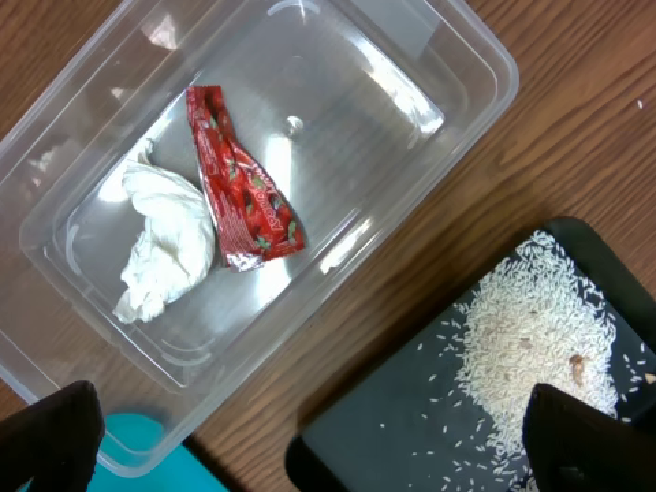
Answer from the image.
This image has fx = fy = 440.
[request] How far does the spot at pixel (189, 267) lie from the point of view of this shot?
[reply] 29.9 cm
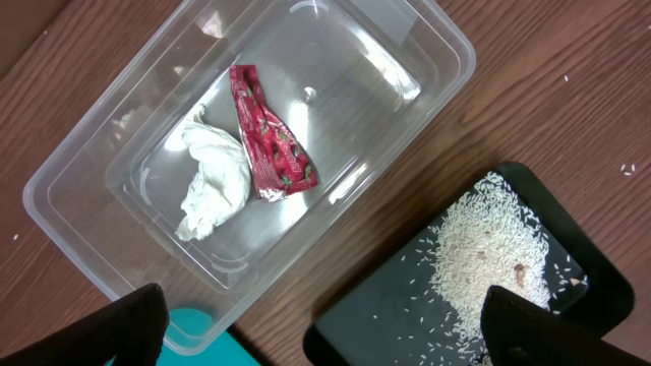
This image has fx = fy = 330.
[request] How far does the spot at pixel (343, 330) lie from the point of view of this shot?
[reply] 35.4 cm
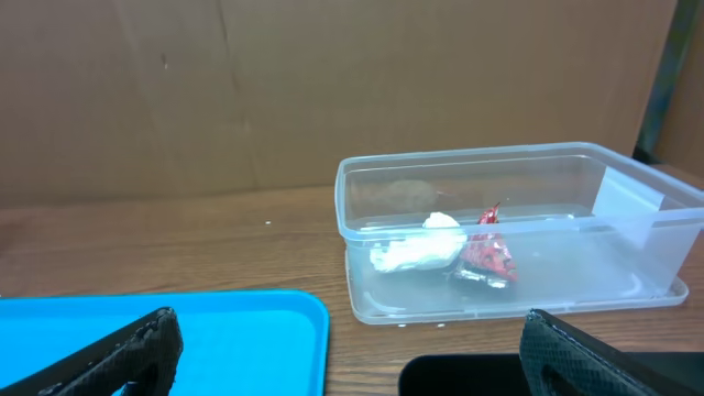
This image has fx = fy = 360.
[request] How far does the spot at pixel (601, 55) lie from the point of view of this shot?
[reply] 54.5 cm
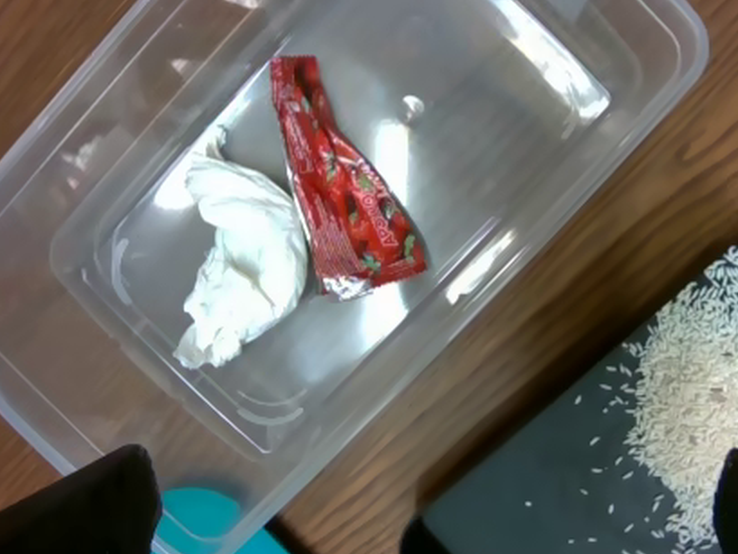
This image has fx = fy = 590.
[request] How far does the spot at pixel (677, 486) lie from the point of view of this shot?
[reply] 33.0 cm
